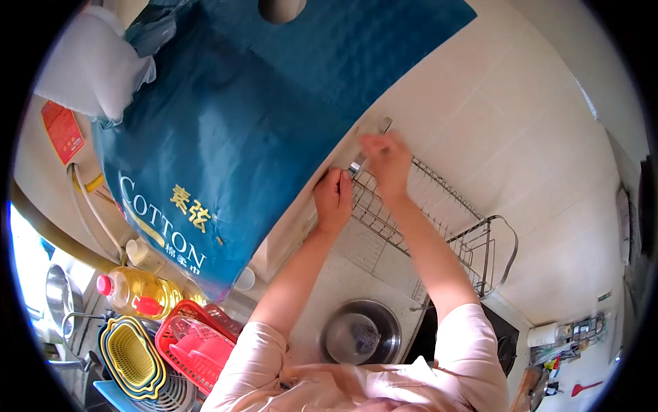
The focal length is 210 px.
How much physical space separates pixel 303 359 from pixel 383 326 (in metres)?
0.239

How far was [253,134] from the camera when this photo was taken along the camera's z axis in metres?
0.062

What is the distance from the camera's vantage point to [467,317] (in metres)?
0.219

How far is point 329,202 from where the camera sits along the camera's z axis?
1.084ft

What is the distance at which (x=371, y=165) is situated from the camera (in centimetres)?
32.3

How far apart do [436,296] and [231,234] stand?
319 millimetres

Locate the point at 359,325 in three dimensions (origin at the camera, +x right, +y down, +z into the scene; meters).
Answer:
(0.068, 0.299, 0.486)

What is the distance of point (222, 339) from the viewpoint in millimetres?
302

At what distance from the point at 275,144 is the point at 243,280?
47.6 centimetres

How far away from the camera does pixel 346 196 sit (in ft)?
1.070

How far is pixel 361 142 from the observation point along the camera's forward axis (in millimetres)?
331

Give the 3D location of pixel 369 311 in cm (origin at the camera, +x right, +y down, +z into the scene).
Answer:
(10.0, 28.1, 53.0)

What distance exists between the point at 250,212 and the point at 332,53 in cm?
6.3

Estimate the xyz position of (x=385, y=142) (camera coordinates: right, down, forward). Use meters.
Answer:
(0.080, -0.103, 0.302)

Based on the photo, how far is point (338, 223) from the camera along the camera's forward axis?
333 millimetres

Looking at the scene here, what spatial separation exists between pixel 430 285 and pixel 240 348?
1.000ft

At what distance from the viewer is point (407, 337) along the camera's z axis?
555 millimetres
